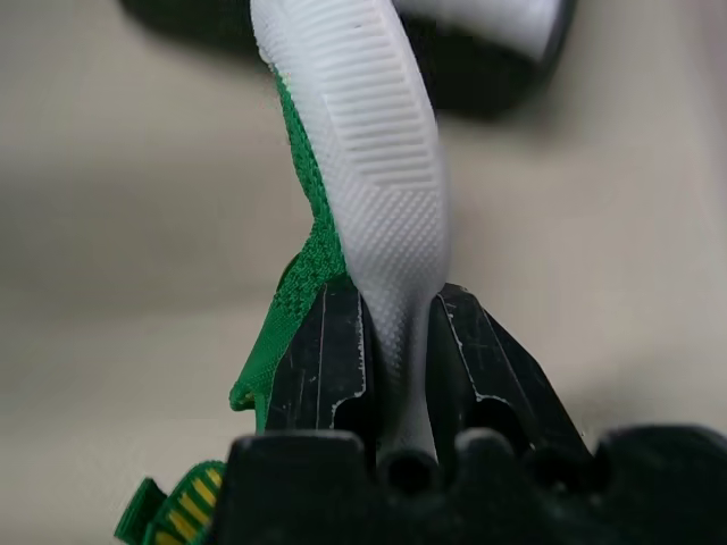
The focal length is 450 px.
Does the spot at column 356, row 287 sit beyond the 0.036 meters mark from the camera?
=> Yep
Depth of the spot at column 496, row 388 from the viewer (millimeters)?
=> Approx. 64 millimeters
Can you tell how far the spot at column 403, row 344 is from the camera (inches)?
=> Approx. 3.2 inches
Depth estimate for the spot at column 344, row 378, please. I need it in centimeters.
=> Approx. 6.4 centimeters
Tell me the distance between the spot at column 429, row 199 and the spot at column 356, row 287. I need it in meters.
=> Approx. 0.021 meters
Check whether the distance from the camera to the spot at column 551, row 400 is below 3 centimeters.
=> Nope
